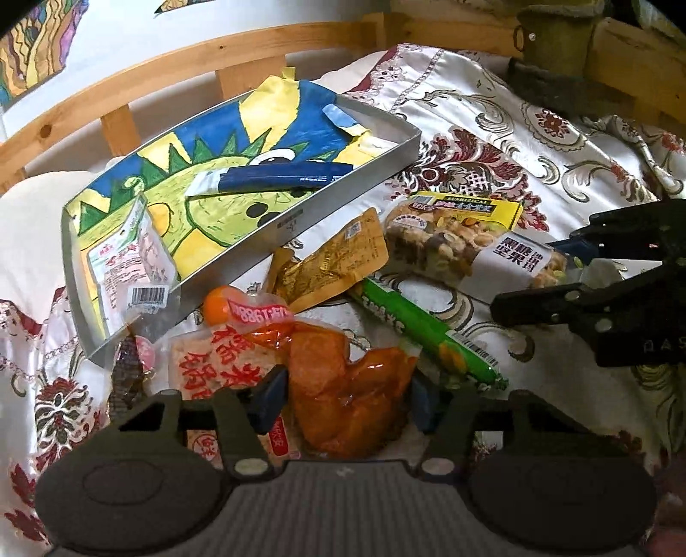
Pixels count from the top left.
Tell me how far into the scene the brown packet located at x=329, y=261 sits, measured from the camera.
20.9 centimeters
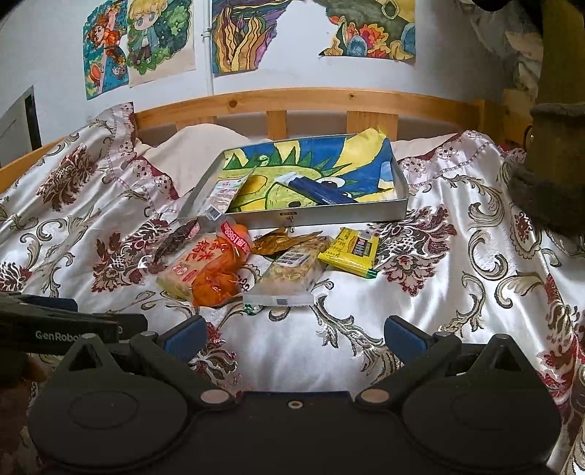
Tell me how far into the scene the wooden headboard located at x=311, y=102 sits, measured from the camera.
55.1 centimeters
